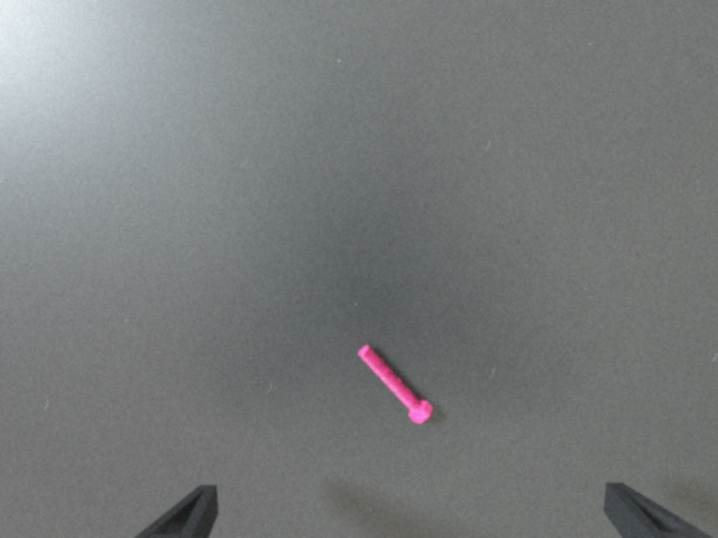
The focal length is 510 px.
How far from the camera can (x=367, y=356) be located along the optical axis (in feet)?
0.381

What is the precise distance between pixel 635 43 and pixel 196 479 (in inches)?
5.55

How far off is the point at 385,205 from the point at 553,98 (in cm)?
4.3

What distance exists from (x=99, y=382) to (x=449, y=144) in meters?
0.098

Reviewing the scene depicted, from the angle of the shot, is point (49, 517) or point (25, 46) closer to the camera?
point (25, 46)

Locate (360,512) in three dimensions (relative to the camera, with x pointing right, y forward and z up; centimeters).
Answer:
(0.0, 12.8, -6.1)

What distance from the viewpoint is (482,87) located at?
10.9cm

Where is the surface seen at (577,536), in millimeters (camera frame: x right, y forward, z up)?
(56, 130, -68)

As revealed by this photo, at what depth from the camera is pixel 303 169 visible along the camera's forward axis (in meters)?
0.112

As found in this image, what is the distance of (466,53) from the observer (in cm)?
10.7

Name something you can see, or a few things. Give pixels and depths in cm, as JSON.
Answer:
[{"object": "box", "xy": [344, 229], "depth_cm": 11.4}, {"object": "bolt", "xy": [397, 387], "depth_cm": 11.8}]

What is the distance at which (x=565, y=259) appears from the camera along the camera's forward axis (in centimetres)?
11.6

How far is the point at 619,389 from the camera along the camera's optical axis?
0.402ft

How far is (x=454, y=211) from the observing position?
114 mm

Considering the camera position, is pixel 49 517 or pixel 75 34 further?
pixel 49 517

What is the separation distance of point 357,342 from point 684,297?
7.7cm

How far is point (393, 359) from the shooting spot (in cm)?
12.0
